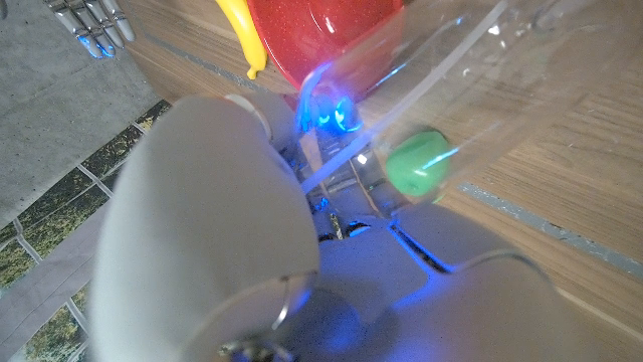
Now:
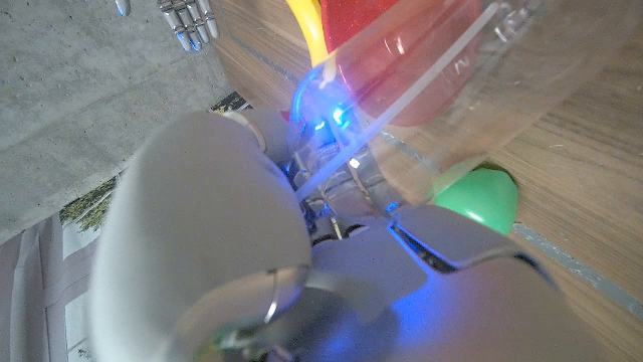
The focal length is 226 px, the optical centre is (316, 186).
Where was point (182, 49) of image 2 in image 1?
[86, 55]
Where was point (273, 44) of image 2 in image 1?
[199, 40]
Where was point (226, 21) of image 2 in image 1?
[138, 19]
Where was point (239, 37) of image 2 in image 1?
[156, 36]
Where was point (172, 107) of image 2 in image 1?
[82, 125]
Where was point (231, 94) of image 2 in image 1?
[158, 102]
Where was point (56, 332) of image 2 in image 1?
out of view
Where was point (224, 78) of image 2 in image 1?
[146, 86]
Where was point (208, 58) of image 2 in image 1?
[122, 64]
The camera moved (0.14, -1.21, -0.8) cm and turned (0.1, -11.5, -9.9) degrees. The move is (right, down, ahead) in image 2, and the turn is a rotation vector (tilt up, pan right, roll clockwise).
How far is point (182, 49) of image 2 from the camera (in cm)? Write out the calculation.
Same point in image 1: (86, 55)
Lens distortion: small, but non-square pixels can throw off triangulation
Depth ≈ 76.1 cm
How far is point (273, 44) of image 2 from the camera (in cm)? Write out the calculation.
Same point in image 1: (199, 40)
Lens distortion: small, but non-square pixels can throw off triangulation
Depth ≈ 47.3 cm
